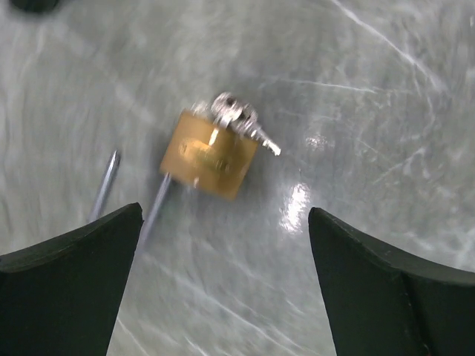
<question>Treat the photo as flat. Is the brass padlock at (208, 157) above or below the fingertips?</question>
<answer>Above</answer>
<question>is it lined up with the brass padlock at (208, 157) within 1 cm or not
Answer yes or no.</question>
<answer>No</answer>
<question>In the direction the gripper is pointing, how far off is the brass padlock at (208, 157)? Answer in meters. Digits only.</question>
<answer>0.06</answer>
